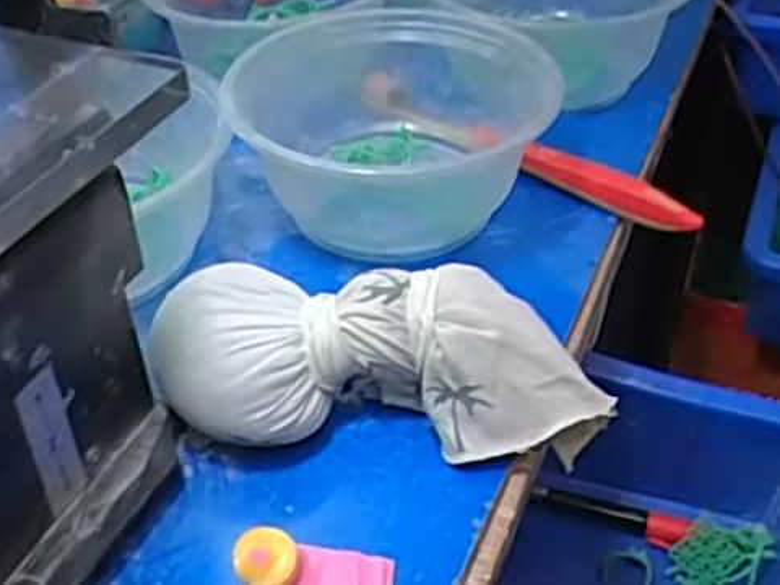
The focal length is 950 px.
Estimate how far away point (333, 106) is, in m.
0.381
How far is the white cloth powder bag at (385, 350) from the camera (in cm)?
31.7
